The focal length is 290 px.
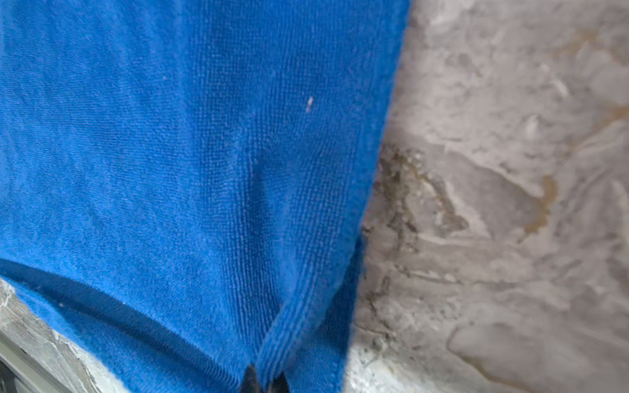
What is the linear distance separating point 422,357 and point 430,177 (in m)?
0.056

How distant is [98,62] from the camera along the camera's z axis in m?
0.113

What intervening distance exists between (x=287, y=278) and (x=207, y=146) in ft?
0.171

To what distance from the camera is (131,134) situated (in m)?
0.111

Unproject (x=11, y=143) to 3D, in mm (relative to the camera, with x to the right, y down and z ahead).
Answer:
(-184, -31, 149)

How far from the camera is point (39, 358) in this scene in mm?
221

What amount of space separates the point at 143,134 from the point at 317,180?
7.4cm

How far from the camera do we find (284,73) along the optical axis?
3.60 inches

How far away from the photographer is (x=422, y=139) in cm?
8.9

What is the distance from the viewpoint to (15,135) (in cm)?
14.5

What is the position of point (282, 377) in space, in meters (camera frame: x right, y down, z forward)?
(-0.010, 0.049, 0.081)

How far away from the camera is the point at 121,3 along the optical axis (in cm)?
10.2

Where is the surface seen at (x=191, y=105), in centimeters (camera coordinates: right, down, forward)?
(-4.3, -3.0, 9.7)

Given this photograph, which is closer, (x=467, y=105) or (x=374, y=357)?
(x=467, y=105)

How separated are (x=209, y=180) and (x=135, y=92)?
0.047 meters

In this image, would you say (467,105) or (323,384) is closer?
(467,105)

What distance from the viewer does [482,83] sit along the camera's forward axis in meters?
0.083

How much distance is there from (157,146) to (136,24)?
0.042 meters

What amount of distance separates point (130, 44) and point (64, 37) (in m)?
0.046

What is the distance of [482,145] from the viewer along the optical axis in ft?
0.279

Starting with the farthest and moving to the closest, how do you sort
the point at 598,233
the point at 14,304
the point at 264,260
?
the point at 14,304 → the point at 264,260 → the point at 598,233

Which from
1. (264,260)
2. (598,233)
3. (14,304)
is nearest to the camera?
(598,233)

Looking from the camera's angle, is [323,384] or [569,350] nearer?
[569,350]
